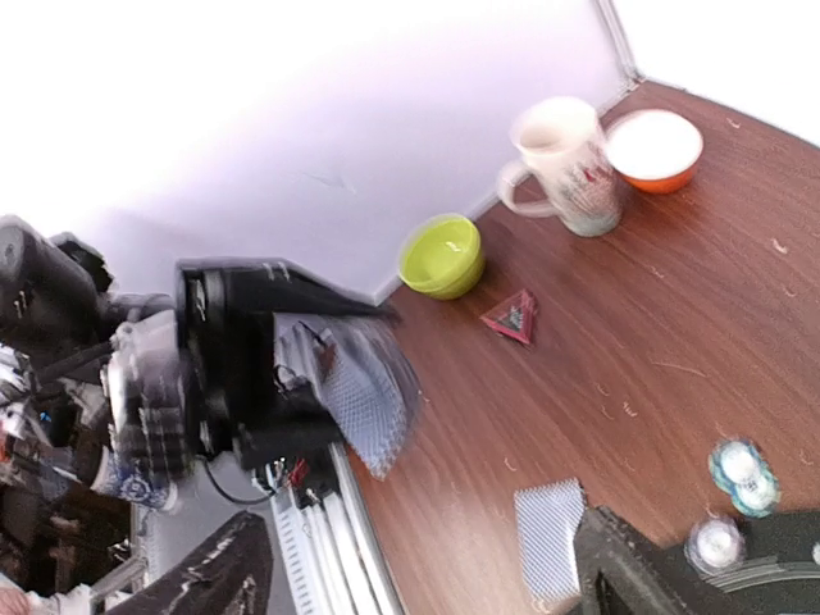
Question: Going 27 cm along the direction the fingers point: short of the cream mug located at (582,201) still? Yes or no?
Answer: yes

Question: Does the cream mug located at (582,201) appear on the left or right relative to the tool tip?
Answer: right

